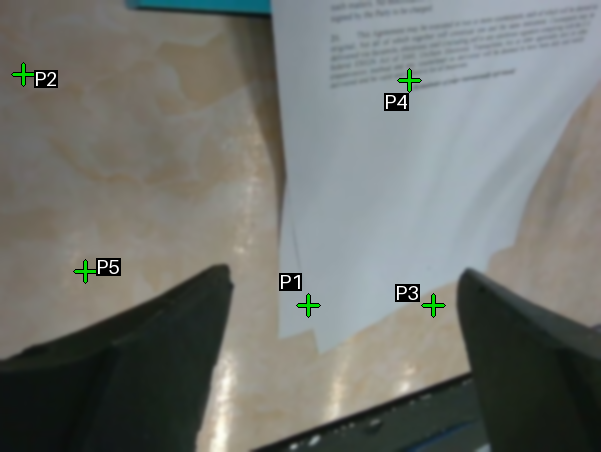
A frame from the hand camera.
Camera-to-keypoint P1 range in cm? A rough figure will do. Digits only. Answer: 27
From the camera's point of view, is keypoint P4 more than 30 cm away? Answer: No
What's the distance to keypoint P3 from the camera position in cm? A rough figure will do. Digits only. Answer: 34
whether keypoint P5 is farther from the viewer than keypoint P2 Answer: Yes
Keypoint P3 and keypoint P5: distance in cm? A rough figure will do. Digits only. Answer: 26
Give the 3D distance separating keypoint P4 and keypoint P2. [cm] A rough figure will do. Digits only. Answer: 17
